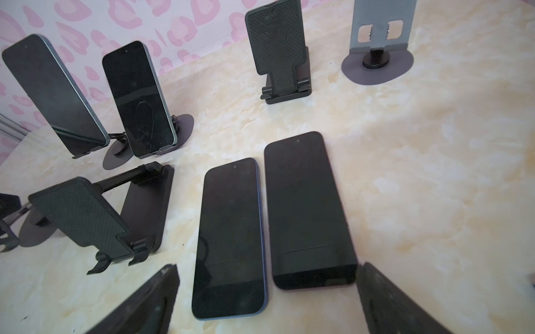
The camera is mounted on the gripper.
<question>Forward gap along the tool axis between gripper tips and the phone near column 229, row 280?</question>
<answer>4.6 cm</answer>
<question>which way to nudge the arm for the black stand near column 78, row 213, left or right</question>
<answer>Left</answer>
<question>To point my fingers straight at the phone near column 229, row 280, up or down in my image?</question>
<answer>Down</answer>
<question>Tell me the along-axis distance from the gripper's tips to the black stand near column 78, row 213.</question>
<answer>7.7 cm</answer>
<question>need to line the fingers up with the phone near column 229, row 280, which way, left or right?</question>
<answer>Left</answer>
